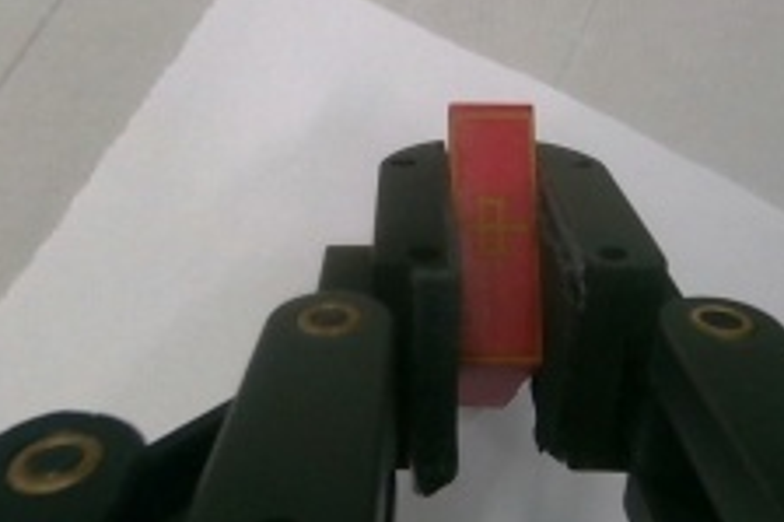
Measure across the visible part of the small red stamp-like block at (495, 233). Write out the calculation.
Actual size ≈ 4.3 cm
Endpoints: (490, 105), (503, 406)
Size in pixels = √((503 - 490)² + (406 - 105)²) = 301 px
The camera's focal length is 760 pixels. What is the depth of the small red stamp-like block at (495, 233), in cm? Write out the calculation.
Distance = focal length × actual size / size in pixels = 760 × 4.3 / 301 = 10.9 cm
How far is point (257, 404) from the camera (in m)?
0.067
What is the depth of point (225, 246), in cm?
13.3
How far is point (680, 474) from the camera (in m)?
0.080
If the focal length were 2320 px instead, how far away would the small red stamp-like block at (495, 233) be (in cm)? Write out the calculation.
Distance = focal length × actual size / size in pixels = 2320 × 4.3 / 301 = 33.1 cm
